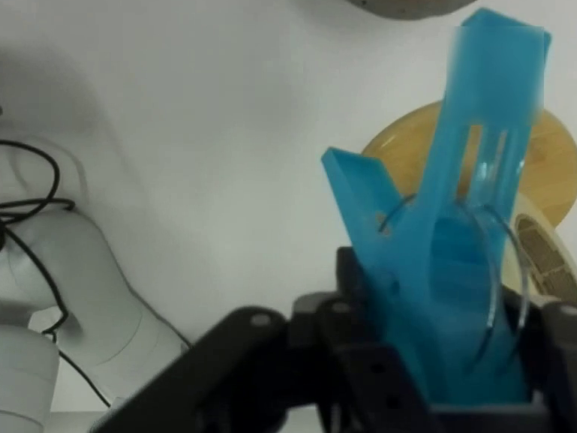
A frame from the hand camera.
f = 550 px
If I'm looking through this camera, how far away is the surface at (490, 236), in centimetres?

I'd say 14.3 centimetres.

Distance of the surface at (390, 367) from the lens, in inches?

I'd estimate 3.8 inches.

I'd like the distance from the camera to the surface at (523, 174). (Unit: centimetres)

Approximately 37.7 centimetres.

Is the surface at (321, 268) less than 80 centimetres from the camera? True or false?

true

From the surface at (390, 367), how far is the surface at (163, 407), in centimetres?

About 4.0 centimetres.

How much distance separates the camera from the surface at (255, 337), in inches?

Roughly 4.5 inches from the viewpoint.

